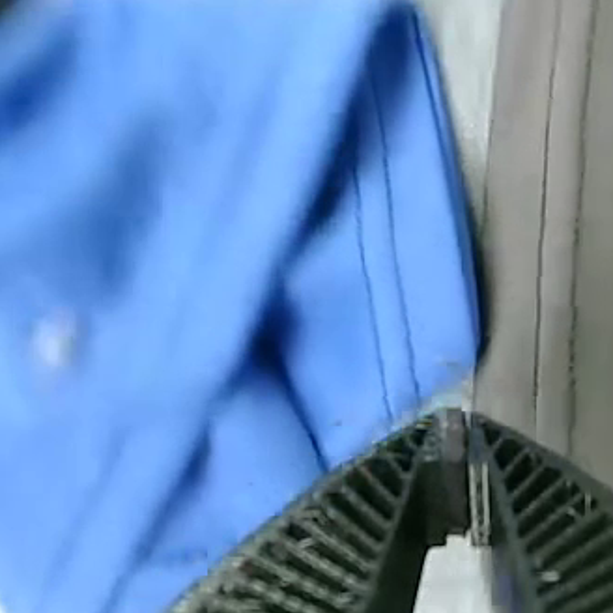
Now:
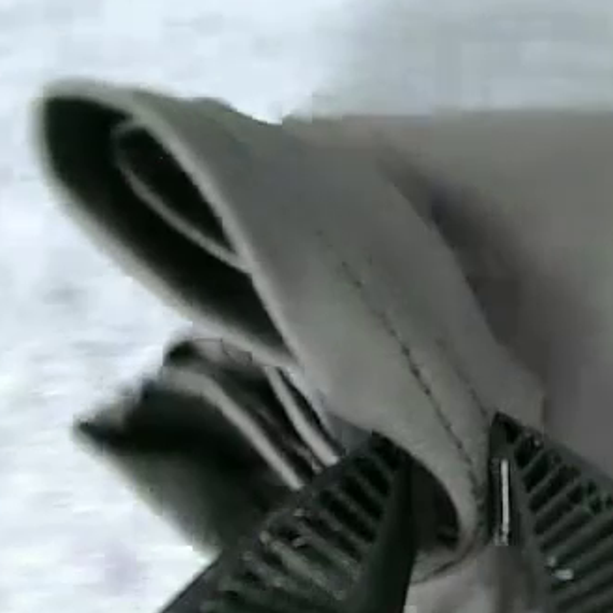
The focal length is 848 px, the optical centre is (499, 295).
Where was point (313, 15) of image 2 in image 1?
out of view
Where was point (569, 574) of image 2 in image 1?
on the gripper
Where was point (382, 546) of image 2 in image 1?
on the gripper
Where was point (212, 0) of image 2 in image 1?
out of view
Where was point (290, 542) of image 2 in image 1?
on the gripper
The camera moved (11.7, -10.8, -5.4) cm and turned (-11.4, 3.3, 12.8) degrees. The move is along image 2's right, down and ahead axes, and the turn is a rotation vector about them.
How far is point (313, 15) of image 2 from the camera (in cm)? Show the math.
Same point in image 1: out of view, so can't triangulate
Depth by eye ≈ 19.2 cm
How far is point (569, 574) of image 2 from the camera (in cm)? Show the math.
Same point in image 1: it moves with the camera, so can't triangulate
Depth by eye ≈ 9.2 cm
